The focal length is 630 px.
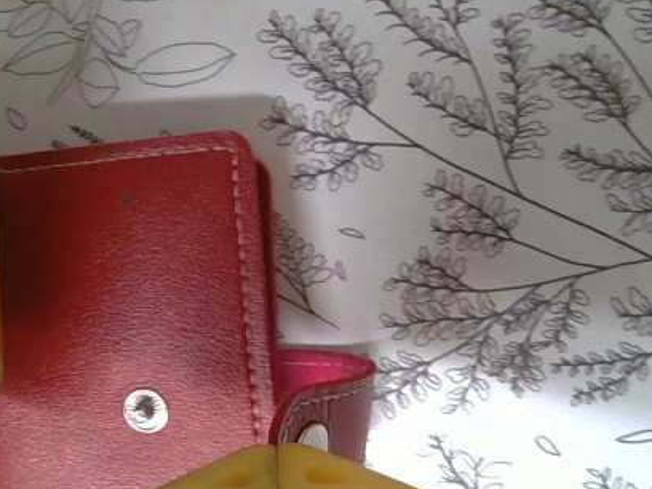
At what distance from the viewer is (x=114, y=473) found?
122mm

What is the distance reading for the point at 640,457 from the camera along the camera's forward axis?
0.422ft

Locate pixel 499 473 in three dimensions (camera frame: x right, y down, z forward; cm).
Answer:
(3.5, 4.7, 13.2)

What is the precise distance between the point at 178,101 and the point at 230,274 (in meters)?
0.038

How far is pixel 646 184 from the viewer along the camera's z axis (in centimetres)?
11.9

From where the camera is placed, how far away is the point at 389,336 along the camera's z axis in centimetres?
12.9

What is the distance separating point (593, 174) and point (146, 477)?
4.07 inches

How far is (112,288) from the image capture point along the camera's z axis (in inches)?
4.54

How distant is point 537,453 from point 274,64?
9.4 centimetres

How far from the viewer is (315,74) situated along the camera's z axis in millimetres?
121

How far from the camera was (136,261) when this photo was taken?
0.114 metres

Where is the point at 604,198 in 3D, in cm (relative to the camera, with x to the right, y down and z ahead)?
(5.1, -0.8, 12.0)

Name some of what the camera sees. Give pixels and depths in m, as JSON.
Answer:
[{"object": "card holder", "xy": [130, 334], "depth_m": 0.117}]

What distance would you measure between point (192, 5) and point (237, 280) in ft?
0.181

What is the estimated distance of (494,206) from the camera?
0.401 feet
